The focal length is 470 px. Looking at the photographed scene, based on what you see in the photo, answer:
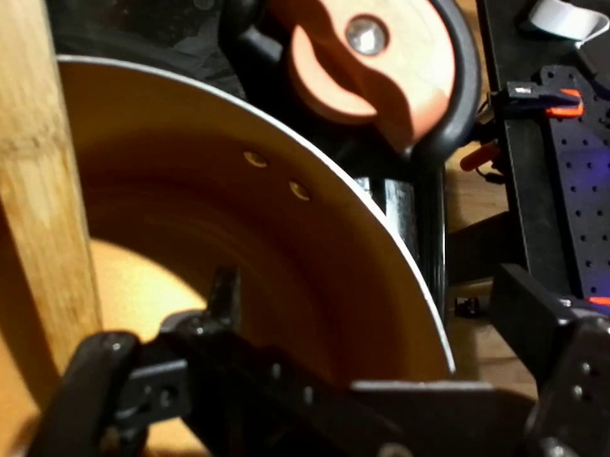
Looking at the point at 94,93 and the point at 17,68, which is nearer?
the point at 17,68

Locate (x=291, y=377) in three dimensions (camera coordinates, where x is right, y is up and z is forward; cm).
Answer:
(-0.3, -2.9, 9.0)

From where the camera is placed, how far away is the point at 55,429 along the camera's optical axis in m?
0.08

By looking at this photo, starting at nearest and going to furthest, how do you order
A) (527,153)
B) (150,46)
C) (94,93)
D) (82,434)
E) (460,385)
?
(82,434), (460,385), (94,93), (150,46), (527,153)

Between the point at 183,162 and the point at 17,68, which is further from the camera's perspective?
the point at 183,162

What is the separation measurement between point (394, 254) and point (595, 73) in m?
0.49

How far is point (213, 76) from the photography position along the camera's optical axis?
0.951ft

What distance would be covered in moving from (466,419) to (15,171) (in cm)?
13.4

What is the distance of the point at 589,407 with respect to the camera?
0.277 feet

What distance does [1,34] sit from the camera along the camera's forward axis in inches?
4.69

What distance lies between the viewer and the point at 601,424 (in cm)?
7.9

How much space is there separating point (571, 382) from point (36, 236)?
146mm

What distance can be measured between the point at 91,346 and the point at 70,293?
0.193ft

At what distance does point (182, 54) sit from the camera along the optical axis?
289mm

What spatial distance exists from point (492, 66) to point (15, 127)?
510 millimetres

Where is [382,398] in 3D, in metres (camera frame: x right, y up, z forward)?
(0.015, -0.034, 0.094)

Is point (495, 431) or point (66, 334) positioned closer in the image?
point (495, 431)

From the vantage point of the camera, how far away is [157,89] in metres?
0.15

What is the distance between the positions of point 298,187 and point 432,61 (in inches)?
2.40

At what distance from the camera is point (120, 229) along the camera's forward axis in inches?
9.27

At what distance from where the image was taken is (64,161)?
0.14m

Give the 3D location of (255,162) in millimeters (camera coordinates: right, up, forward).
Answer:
(-19, 25, 174)

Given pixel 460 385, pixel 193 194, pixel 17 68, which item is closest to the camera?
pixel 460 385
